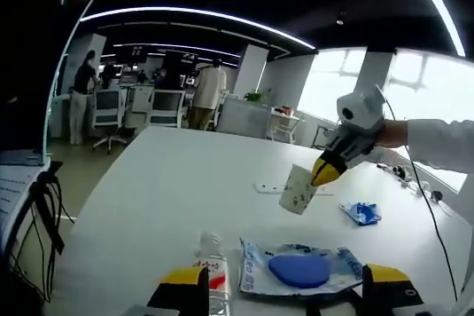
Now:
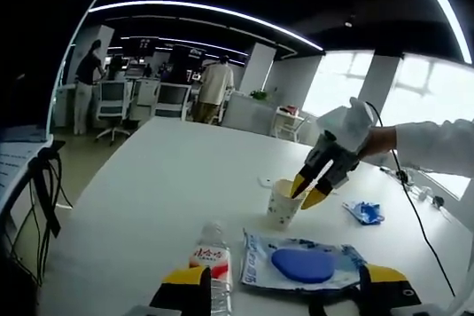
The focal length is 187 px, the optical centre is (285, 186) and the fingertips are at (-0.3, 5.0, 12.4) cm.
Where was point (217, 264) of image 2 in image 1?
[215, 275]
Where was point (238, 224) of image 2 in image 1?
[235, 233]
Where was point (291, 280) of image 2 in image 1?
[288, 286]
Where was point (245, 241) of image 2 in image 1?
[242, 250]
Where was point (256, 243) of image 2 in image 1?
[253, 251]
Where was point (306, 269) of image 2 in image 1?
[303, 274]
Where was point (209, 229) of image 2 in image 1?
[206, 240]
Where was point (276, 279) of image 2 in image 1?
[274, 285]
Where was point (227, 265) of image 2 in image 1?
[224, 276]
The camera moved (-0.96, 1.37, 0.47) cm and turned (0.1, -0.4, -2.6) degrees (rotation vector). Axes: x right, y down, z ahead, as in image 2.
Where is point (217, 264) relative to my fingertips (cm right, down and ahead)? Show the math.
Same point in image 1: (215, 275)
Lens distortion: too large to triangulate
Depth ~ 18.4 cm
Right of the camera ~ -7.5 cm
Down from the camera ~ 8.6 cm
Offset = (right, down, depth) - fingertips = (-7.5, 8.6, 18.4) - (-0.3, 5.0, 12.4) = (-7.2, 3.6, 6.0) cm
Between the fingers? no
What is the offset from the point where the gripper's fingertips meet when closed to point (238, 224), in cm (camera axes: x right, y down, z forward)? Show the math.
Same point in image 1: (235, 233)
Lens distortion: small
Without the rotation = (235, 233) rotated by (-0.1, 0.4, 2.6) degrees = (234, 231)
Disparity in y = 231 - 224 = 7 px, too small to triangulate
Depth ~ 33.9 cm
Right of the camera ~ -8.8 cm
Down from the camera ~ 7.1 cm
Offset = (right, down, depth) - fingertips = (-8.8, 7.1, 33.9) - (-0.3, 5.0, 12.4) = (-8.5, 2.1, 21.5) cm
Between the fingers? no
